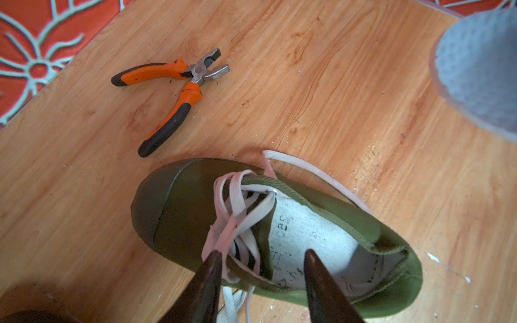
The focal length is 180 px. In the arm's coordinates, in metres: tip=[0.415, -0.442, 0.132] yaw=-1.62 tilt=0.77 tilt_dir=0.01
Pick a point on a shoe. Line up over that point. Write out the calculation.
Shoe: at (207, 204)
Spot straight below the gripper: (267, 236)
Gap right in the picture ~ -0.053 m
Gap up in the picture ~ 0.029 m
Picture right, in the arm's axes = (cos(yaw), sin(yaw)) = (cos(-1.62), sin(-1.62)) = (-0.049, -0.999)
Picture up, in the arm's axes = (-sin(yaw), cos(yaw)) = (0.999, -0.049)
Move = gap right * picture right + gap up * picture up = -0.053 * (-0.049, -0.999) + 0.029 * (0.999, -0.049) = (0.032, 0.052) m
Target = tip + move = (0.415, -0.442) + (0.032, 0.052) = (0.447, -0.390) m
Length of the move = sqrt(0.032**2 + 0.052**2) = 0.061 m
Lined up before the move (within 0.02 m)? 0.061 >= 0.02, so no
